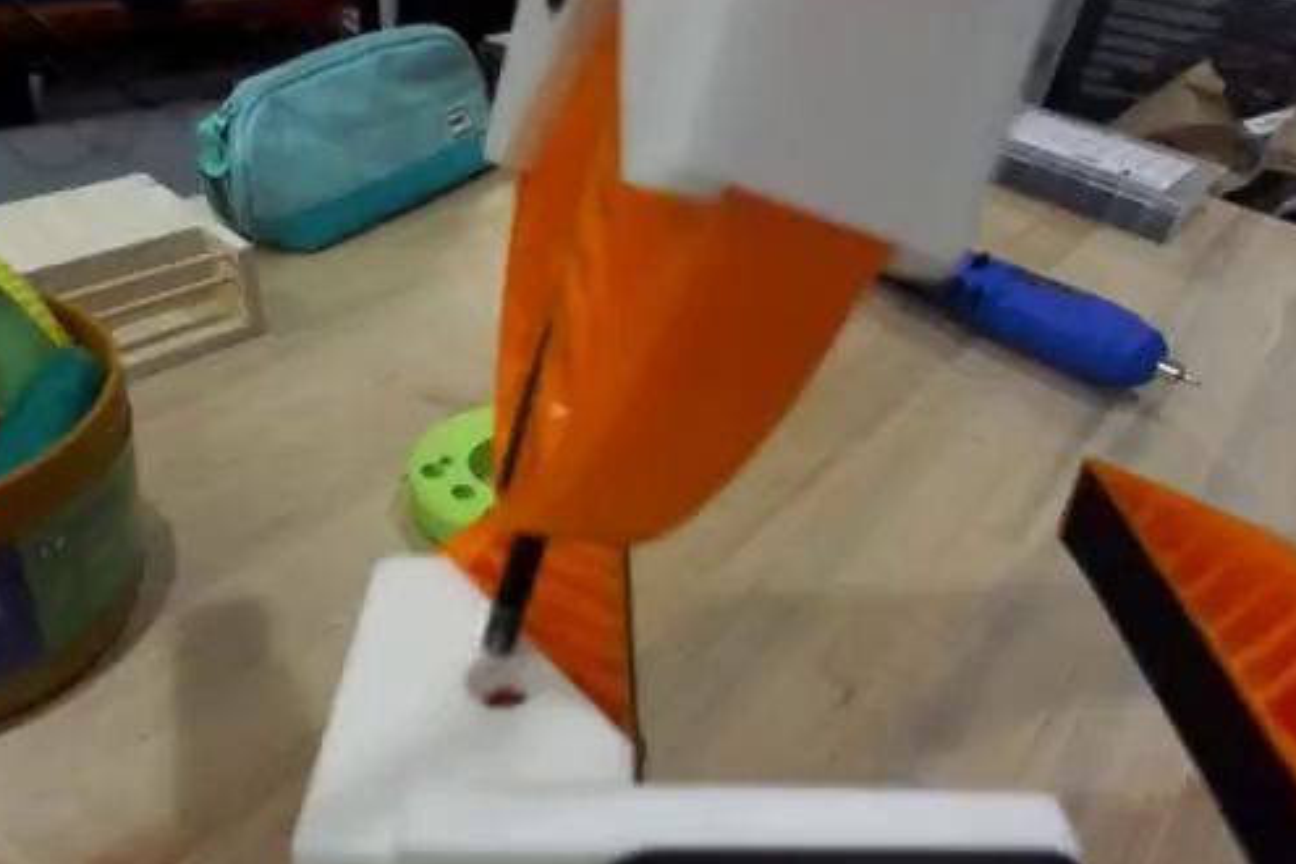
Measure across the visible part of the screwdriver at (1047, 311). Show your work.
Real span: about 4.5 cm
Endpoints: (1028, 354), (1061, 283)
Apparent span = sqrt((1061 - 1028)^2 + (354 - 283)^2) = 78 px
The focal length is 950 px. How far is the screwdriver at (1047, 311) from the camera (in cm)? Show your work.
Depth = focal length * real span / apparent span = 950 * 4.5 / 78 = 54.8 cm
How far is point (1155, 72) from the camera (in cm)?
148.3
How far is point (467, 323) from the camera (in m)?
0.540
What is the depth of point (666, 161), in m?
0.082
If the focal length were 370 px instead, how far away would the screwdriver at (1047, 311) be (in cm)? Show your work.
Depth = focal length * real span / apparent span = 370 * 4.5 / 78 = 21.3 cm
